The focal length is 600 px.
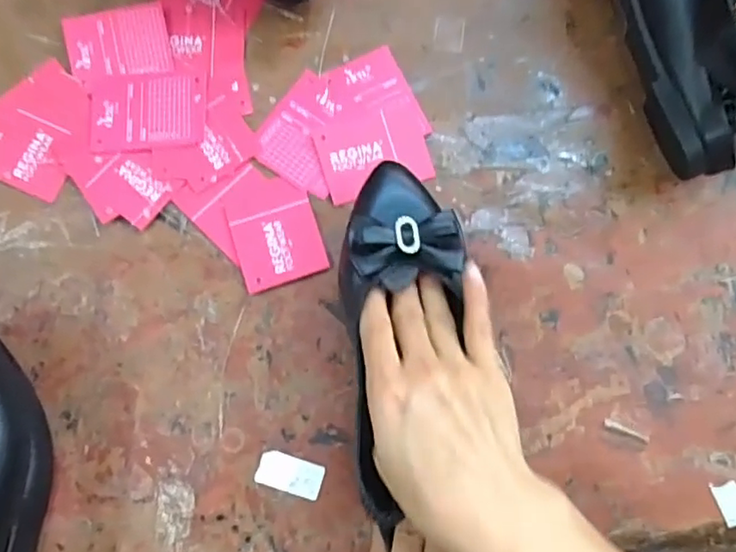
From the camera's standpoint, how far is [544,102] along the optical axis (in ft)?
1.364

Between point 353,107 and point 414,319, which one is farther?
point 353,107

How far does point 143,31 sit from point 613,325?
0.383 m

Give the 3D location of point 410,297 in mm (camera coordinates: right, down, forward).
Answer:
(25, 13, 351)

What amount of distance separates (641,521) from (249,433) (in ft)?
0.802

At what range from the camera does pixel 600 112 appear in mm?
413

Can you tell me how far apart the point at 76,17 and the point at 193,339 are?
25.0 cm

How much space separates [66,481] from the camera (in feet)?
1.227

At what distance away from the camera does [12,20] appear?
1.451ft

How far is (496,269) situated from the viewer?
390 mm

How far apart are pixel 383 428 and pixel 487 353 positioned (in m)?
0.071

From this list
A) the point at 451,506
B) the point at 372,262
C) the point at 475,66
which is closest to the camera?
the point at 451,506

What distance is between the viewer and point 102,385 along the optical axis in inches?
15.16

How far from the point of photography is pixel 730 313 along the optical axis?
0.383m

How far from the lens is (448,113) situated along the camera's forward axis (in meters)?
0.415

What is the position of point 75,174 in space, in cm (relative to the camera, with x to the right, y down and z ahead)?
(-20.1, -6.9, 41.1)

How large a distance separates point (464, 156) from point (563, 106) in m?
0.079

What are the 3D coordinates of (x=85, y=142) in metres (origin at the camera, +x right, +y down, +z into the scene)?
(-0.195, -0.092, 0.414)

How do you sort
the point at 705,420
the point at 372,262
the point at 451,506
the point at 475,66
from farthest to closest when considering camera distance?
1. the point at 475,66
2. the point at 705,420
3. the point at 372,262
4. the point at 451,506

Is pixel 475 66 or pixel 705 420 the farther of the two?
pixel 475 66

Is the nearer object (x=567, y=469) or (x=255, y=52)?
(x=567, y=469)

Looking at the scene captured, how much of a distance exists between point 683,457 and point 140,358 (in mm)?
346

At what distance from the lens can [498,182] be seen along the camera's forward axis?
40.5 centimetres
